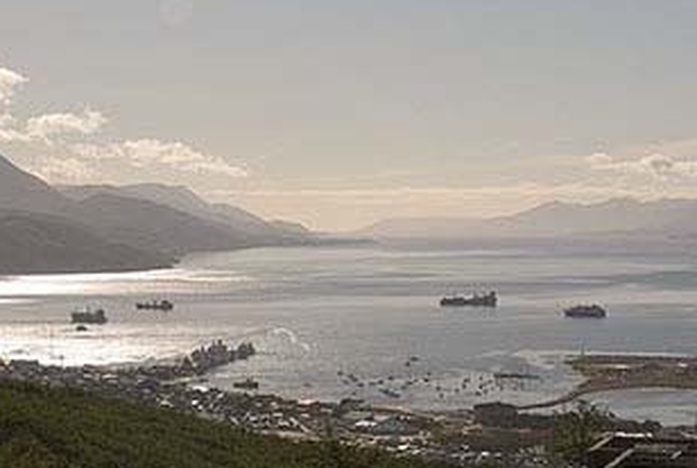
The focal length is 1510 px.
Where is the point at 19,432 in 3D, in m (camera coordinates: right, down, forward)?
(-13.14, 7.94, 59.21)

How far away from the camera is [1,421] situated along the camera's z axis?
5993cm

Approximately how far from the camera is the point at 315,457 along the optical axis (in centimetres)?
4479

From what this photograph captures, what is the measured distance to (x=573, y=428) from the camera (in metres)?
56.2

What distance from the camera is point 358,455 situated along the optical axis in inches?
1748

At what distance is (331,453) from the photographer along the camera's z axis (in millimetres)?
43399

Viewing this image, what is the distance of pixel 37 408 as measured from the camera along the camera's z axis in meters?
66.6

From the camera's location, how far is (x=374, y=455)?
44.8 m

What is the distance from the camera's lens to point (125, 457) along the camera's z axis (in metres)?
61.0

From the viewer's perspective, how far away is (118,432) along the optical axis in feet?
219
